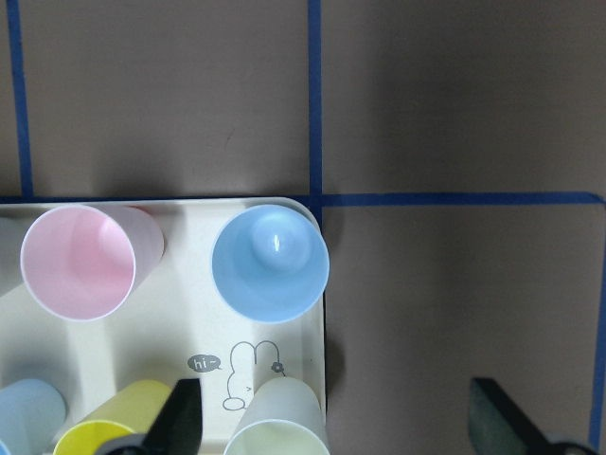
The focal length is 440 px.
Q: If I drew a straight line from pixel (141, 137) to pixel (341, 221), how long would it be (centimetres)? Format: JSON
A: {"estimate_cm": 17.6}
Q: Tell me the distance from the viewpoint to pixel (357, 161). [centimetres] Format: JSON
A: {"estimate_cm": 35.5}
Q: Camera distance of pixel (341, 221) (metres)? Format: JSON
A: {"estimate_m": 0.362}
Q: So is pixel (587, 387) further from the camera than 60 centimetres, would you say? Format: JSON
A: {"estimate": false}
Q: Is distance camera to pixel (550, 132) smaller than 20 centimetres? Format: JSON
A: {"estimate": false}
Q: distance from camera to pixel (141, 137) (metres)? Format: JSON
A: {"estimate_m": 0.356}
